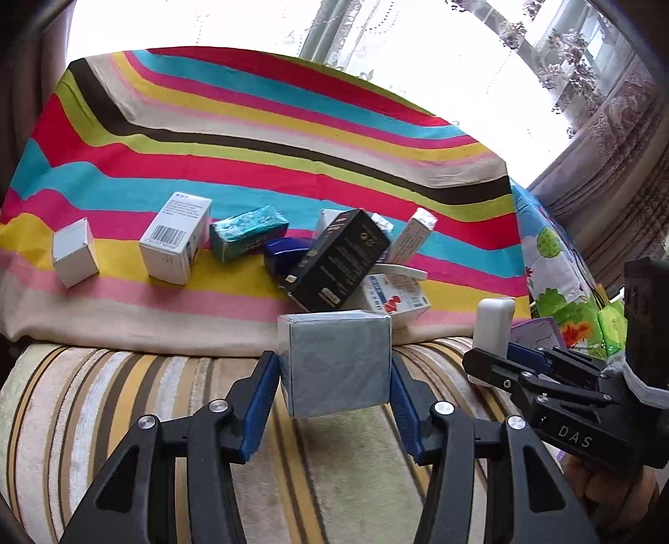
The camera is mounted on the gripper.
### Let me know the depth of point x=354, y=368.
10 centimetres.

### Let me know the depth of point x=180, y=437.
6 centimetres.

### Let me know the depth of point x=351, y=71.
48 centimetres.

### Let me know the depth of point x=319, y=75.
45 centimetres.

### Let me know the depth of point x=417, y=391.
8 centimetres.

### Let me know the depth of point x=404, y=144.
52 centimetres.

